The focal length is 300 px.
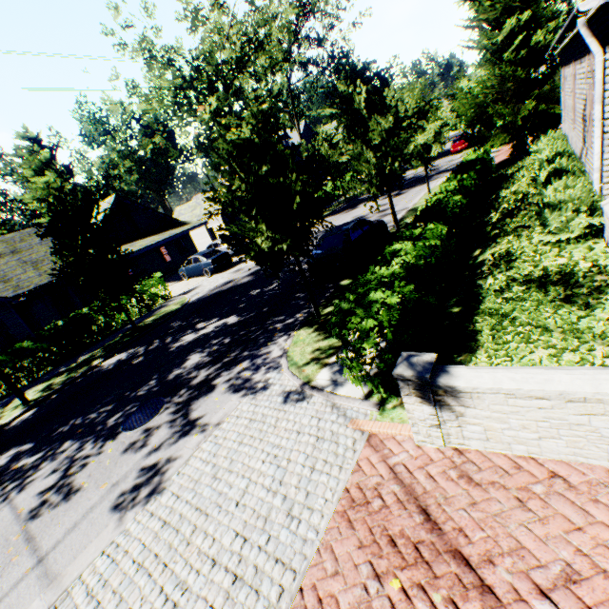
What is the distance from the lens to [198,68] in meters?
19.6

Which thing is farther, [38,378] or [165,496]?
[38,378]

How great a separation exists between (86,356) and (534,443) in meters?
16.7

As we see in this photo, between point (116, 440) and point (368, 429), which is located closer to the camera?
point (368, 429)

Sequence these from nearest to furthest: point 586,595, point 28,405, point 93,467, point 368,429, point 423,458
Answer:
point 586,595 → point 423,458 → point 368,429 → point 93,467 → point 28,405

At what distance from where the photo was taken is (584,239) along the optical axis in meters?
6.27

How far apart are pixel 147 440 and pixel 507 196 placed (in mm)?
14171

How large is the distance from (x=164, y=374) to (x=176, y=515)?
5.55 meters

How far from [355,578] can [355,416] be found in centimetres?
235

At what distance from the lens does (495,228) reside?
363 inches

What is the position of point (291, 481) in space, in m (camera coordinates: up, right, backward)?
(-2.71, -0.20, -4.67)

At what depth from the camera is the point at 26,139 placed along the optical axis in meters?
48.3

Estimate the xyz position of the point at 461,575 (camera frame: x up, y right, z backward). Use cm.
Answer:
(-257, 148, -289)

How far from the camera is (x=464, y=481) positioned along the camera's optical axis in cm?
362

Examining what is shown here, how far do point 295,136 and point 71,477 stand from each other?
60790 mm

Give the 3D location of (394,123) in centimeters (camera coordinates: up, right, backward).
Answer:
(726, 360, -1220)

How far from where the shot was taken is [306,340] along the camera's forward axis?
8266 millimetres

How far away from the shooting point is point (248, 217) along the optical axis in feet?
24.2

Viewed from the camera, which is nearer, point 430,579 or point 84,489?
point 430,579

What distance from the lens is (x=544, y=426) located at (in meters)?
3.24

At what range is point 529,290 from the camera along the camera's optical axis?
586 centimetres

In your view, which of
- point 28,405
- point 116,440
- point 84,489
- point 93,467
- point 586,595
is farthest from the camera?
point 28,405

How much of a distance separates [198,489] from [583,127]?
1200 centimetres
